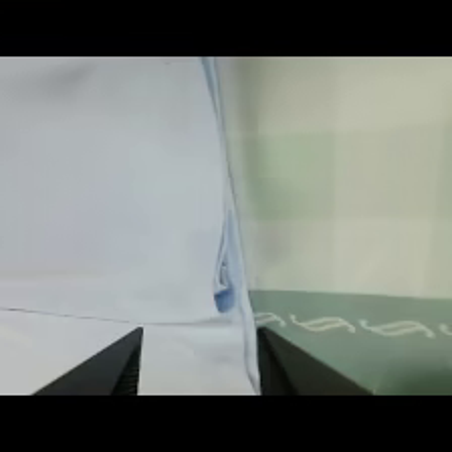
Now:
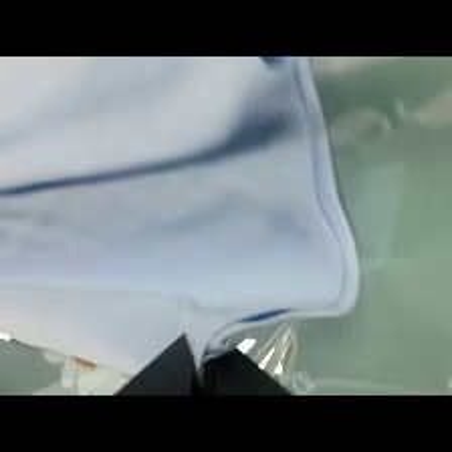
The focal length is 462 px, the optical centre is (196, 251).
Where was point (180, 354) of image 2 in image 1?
on the gripper
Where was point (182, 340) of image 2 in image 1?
on the gripper
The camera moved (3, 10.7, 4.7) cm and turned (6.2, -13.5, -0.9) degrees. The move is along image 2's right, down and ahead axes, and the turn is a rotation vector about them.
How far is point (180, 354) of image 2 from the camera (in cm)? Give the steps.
Match in image 1: it moves with the camera, so can't triangulate
Depth ≈ 16.2 cm
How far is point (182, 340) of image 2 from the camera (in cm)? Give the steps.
Match in image 1: it moves with the camera, so can't triangulate
Depth ≈ 17.7 cm
